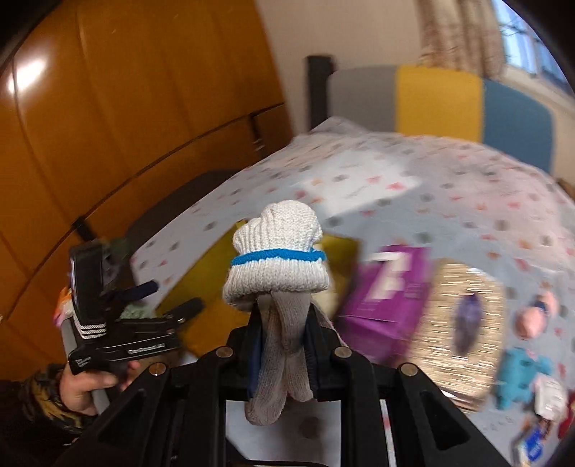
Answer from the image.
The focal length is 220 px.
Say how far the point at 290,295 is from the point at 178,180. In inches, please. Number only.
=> 45.6
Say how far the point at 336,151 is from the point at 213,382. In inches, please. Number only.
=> 31.6
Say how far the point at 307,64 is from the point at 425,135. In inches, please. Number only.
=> 31.4
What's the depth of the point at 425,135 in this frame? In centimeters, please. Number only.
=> 68.6
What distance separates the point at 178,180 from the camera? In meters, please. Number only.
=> 1.035
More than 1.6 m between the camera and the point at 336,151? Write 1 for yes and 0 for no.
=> 0
